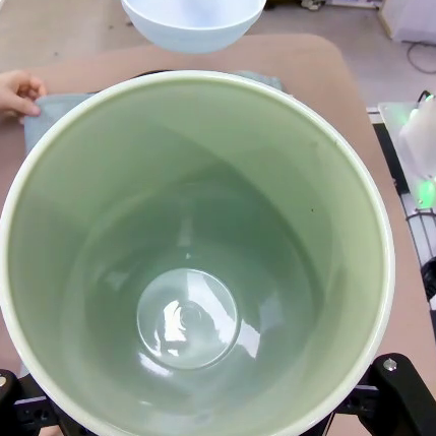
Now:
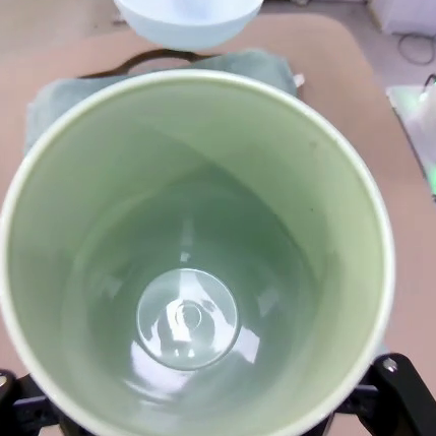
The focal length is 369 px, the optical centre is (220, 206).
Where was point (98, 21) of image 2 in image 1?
[113, 21]
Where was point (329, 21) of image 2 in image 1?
[321, 41]
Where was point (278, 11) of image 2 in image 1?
[289, 16]
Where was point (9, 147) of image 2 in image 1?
[22, 155]
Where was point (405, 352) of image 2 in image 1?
hidden
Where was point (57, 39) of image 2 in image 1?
[72, 38]
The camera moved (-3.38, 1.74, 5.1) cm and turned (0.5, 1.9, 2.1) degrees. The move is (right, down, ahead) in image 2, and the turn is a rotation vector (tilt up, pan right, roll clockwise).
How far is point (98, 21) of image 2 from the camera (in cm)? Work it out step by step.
Match in image 1: (113, 21)
Lens distortion: too large to triangulate
Depth ~ 179.5 cm
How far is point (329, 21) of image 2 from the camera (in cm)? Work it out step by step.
Match in image 1: (321, 41)
Lens distortion: too large to triangulate
Depth ~ 53.7 cm
